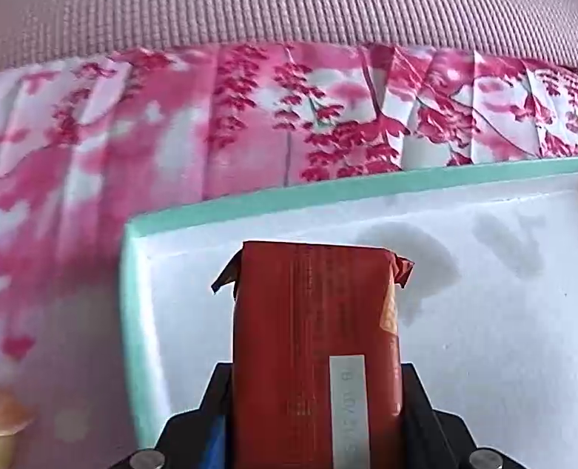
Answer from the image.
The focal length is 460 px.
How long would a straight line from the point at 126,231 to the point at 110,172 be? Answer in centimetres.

6.4 centimetres

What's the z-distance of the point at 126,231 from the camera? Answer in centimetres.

16.8 centimetres

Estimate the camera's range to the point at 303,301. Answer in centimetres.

10.9 centimetres

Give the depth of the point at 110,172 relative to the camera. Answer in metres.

0.217 metres

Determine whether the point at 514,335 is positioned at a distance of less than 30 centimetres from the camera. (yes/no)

Yes

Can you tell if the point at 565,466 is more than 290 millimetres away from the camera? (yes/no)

No

